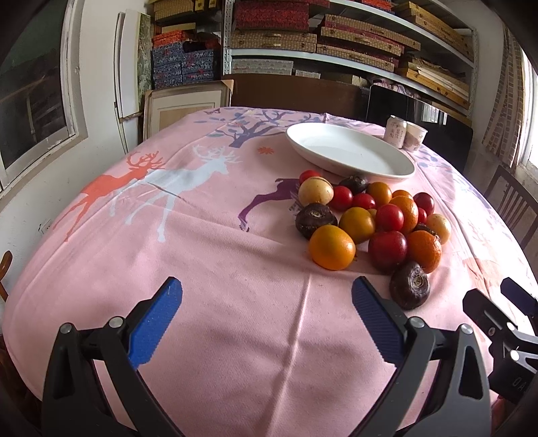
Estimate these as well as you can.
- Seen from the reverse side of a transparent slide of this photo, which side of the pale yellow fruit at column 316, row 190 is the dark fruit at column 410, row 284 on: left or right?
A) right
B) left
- B) left
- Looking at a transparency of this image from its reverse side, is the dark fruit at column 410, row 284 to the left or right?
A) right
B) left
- B) left
